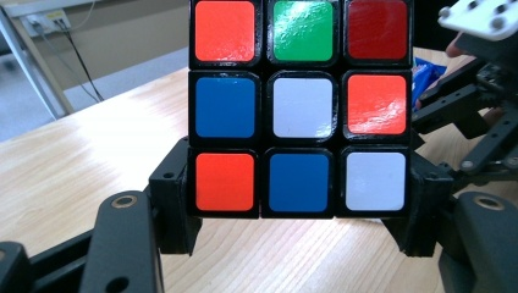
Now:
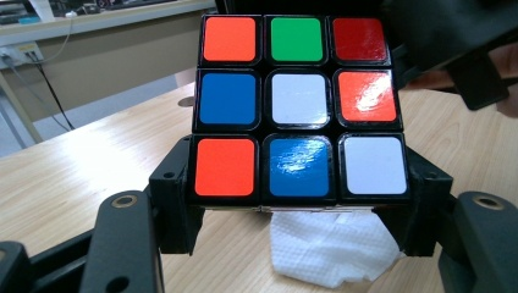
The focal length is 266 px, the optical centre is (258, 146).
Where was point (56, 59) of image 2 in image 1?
[83, 27]
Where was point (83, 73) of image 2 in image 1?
[109, 42]
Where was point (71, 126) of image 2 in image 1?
[99, 96]
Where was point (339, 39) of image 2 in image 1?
moved
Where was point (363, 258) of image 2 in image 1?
hidden
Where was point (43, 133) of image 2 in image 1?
[73, 102]
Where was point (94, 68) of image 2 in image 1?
[119, 37]
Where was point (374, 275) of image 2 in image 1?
hidden
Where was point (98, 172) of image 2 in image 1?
[154, 134]
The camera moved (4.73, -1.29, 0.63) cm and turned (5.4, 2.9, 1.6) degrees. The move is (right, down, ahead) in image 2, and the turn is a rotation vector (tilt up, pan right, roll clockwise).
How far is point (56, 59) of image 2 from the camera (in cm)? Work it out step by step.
Same point in image 1: (83, 27)
Lens distortion: small
With the camera's turn undone = (83, 27) rotated by (-5.4, -2.9, -1.6) degrees = (67, 57)
Shift in x = 67 - 56 = 11 px
Pixels from centre = 67 - 258 = -191 px
Depth = (focal length * move right - pixels from centre * move ahead) / shift = (266 * 4.73 - (-191) * 0.63) / 11 = (1258.18 - (-120.33)) / 11 = 1378.51 / 11 = 125.3 cm
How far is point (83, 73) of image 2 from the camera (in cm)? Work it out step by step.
Same point in image 1: (109, 42)
Lens distortion: small
With the camera's turn undone = (109, 42) rotated by (-5.4, -2.9, -1.6) degrees = (93, 72)
Shift in x = 93 - 83 = 10 px
Pixels from centre = 93 - 258 = -165 px
Depth = (focal length * move right - pixels from centre * move ahead) / shift = (266 * 4.73 - (-165) * 0.63) / 10 = (1258.18 - (-103.95)) / 10 = 1362.13 / 10 = 136.2 cm
